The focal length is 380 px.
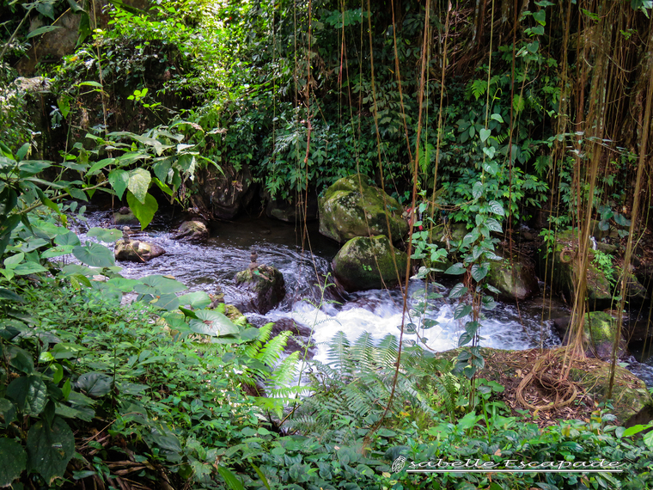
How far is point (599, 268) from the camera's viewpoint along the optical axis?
4832mm

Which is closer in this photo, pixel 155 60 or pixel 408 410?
pixel 408 410

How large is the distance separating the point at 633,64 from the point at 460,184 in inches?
96.7

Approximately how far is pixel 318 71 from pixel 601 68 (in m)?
4.94

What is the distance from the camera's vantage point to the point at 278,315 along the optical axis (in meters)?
4.68

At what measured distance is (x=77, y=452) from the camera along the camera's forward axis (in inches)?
39.6

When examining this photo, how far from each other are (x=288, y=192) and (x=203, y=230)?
1.70 m

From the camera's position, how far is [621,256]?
16.8 ft

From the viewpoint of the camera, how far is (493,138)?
1779 mm

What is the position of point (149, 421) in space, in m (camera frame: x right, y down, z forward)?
(-0.55, 0.55, 1.19)

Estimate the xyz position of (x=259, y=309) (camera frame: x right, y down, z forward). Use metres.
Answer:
(-0.82, 0.77, 4.64)

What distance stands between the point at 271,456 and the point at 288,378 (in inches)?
45.0

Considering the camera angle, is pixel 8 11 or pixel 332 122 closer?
pixel 332 122

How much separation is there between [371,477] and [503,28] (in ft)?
19.2

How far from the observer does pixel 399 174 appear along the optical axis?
6.80 m

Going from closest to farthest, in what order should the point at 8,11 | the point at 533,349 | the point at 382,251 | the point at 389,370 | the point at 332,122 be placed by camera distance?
the point at 389,370 → the point at 533,349 → the point at 382,251 → the point at 332,122 → the point at 8,11

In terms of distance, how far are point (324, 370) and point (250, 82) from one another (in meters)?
6.43

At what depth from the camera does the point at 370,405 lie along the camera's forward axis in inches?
81.0

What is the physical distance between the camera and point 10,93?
13.5ft

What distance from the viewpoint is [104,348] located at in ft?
5.55

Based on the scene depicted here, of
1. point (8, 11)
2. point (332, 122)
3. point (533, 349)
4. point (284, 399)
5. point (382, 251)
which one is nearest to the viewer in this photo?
point (284, 399)

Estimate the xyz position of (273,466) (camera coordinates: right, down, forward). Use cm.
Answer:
(-18, 76, 133)

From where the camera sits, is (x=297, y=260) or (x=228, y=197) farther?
(x=228, y=197)
